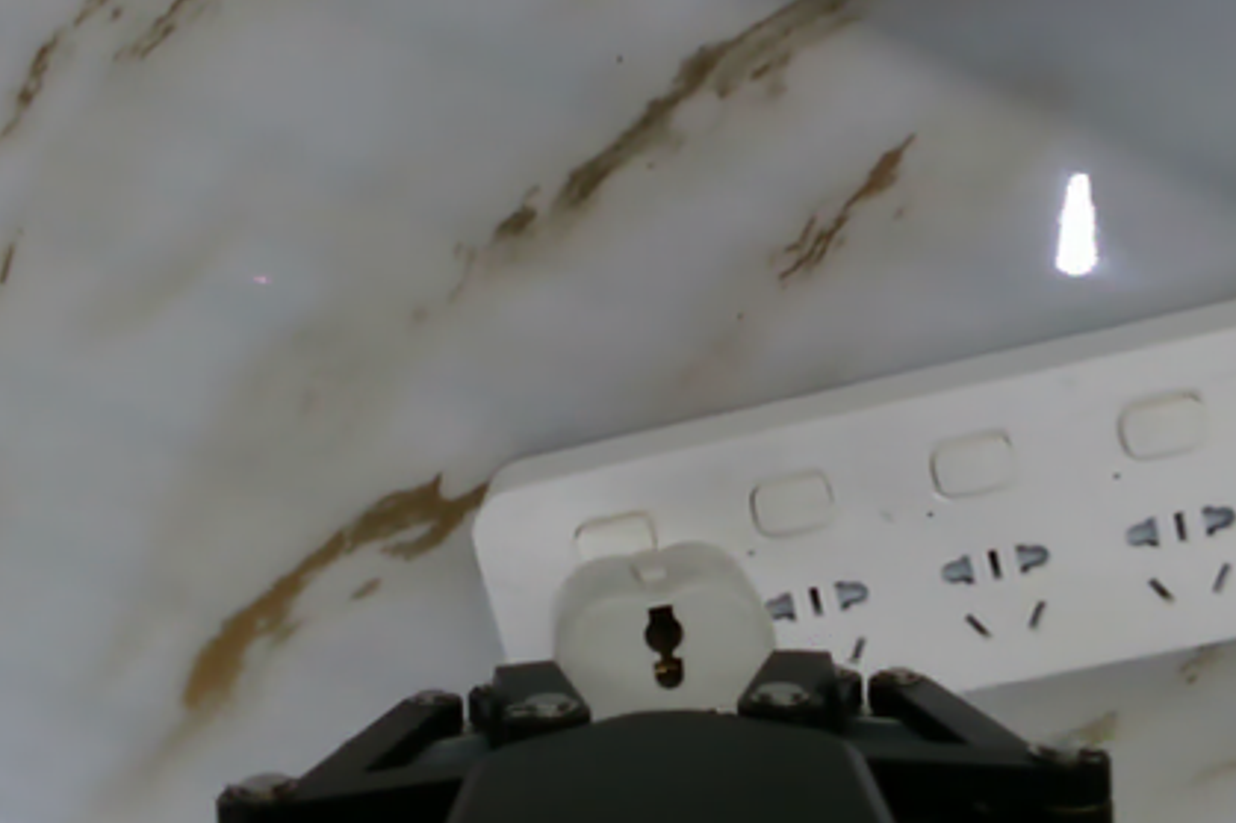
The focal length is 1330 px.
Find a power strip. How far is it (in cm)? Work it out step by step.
Location: (1084, 502)
Edges: (912, 373), (978, 685)
Span in the image = sqrt((978 - 912)^2 + (685 - 373)^2) = 319 px
Real span: about 7.6 cm
Distance from the camera = focal length * real span / span in the image = 1330 * 7.6 / 319 = 31.7 cm
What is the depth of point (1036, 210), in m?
0.32
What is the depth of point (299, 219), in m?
0.33
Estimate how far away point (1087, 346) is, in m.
0.31
